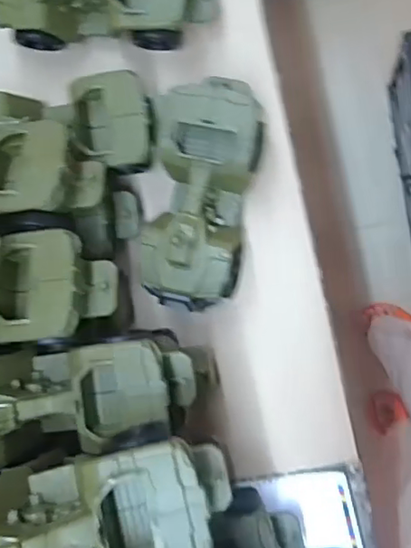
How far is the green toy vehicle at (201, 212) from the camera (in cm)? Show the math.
Opposite edges: (215, 77), (189, 310)
Physical span: about 20.2 cm
Span in the image = sqrt((215 - 189)^2 + (310 - 77)^2) = 234 px
Focal length: about 570 px
Depth = focal length * physical span / span in the image = 570 * 20.2 / 234 = 49.2 cm
